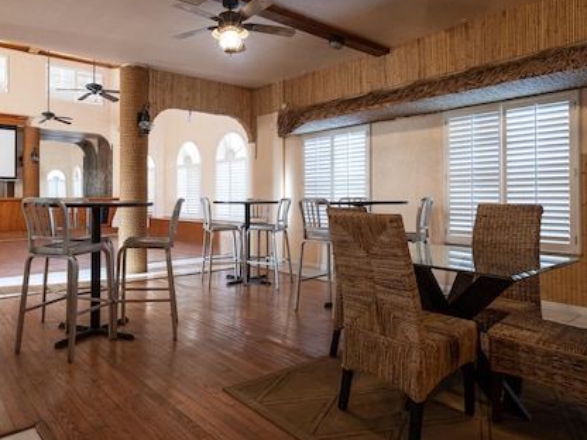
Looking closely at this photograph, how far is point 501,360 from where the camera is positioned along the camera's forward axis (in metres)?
2.12

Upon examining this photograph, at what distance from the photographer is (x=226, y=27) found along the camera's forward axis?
327 cm

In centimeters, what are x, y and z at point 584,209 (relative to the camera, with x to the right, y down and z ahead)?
(248, -11, 409)

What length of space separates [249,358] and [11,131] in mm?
9709

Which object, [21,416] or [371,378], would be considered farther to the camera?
[371,378]

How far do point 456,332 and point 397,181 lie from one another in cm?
353

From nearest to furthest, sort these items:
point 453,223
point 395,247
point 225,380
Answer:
point 395,247 < point 225,380 < point 453,223

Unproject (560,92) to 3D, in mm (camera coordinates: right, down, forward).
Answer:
(2359, -1153, 4148)

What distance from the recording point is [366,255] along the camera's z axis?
6.66 feet

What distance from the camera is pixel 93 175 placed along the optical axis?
1260cm

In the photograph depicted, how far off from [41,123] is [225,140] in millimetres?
4571

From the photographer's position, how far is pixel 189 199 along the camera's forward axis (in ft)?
35.0

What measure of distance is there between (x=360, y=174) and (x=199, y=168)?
5.51 m

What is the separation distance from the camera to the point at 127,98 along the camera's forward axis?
5498 mm

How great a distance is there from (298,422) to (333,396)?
0.34 metres

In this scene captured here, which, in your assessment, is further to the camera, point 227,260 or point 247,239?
point 227,260

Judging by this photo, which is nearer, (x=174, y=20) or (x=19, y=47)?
(x=174, y=20)

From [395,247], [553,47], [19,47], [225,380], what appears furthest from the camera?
[19,47]

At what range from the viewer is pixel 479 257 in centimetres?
273

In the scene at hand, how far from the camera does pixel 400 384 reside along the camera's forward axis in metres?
1.99

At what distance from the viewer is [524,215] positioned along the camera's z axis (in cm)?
294

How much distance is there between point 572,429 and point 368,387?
0.91m

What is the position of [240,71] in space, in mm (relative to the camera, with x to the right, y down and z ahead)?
(-737, -2046, 5882)
